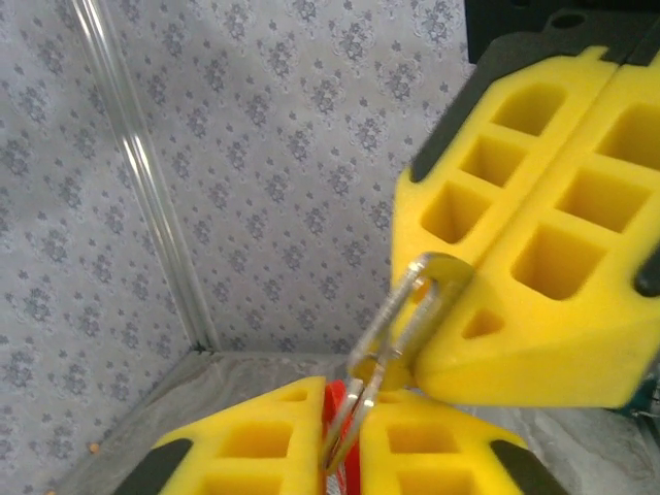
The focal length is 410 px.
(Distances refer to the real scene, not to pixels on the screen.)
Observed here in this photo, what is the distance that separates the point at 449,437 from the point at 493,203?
0.131ft

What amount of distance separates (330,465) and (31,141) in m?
0.684

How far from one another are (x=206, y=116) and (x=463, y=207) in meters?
0.681

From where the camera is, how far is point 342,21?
0.563 metres

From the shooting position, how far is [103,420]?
25.42 inches

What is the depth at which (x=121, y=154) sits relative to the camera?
2.325 ft

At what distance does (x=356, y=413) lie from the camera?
2.69 inches

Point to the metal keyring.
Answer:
(397, 310)

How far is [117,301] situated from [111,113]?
0.322m

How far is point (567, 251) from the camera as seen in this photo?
6.4 cm

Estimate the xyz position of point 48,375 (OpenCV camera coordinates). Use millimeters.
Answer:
(-407, 182, 569)

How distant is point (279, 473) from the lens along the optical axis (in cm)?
5.7

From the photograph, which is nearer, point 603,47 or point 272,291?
point 603,47

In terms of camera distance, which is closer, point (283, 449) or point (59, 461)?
point (283, 449)

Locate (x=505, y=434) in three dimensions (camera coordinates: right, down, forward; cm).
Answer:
(2.8, 3.0, 6.5)

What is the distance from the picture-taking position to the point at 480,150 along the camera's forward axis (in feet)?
0.256

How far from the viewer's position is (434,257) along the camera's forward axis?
0.061m

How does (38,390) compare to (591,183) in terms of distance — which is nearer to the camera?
(591,183)
